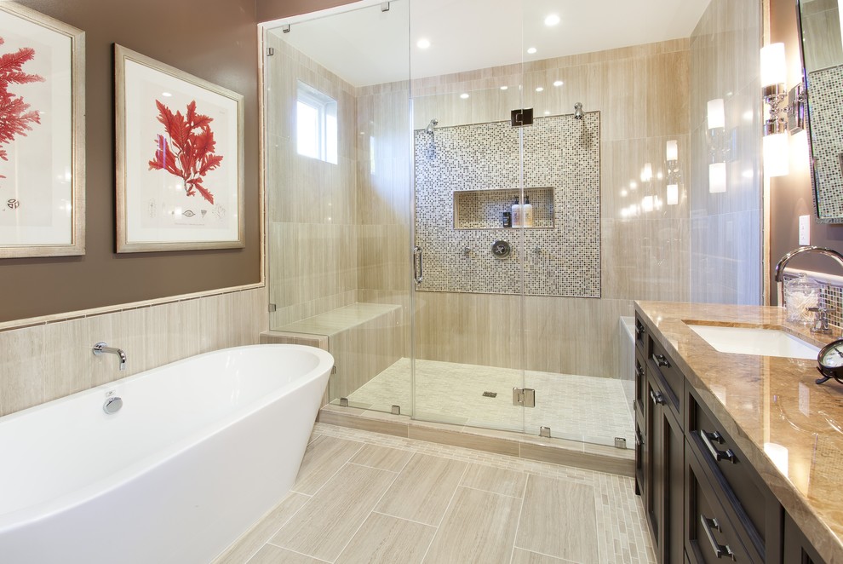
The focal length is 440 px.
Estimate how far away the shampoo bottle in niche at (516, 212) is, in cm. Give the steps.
Opposite edges: (515, 197), (516, 227)
True span ≈ 24.4 cm
Apparent span = √((516 - 515)² + (227 - 197)²) = 30 px
Distance from the camera = focal length · true span / apparent span = 440 · 24.4 / 30 = 357.9 cm
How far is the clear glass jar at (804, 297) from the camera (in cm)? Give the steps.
Opposite edges: (801, 275), (801, 325)
True span ≈ 18.7 cm
Apparent span = 325 - 275 = 50 px
Distance from the camera = focal length · true span / apparent span = 440 · 18.7 / 50 = 164.6 cm
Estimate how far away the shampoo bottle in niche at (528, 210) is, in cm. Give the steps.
Opposite edges: (526, 196), (528, 227)
True span ≈ 24.1 cm
Apparent span = √((528 - 526)² + (227 - 196)²) = 31 px
Distance from the camera = focal length · true span / apparent span = 440 · 24.1 / 31 = 342.1 cm
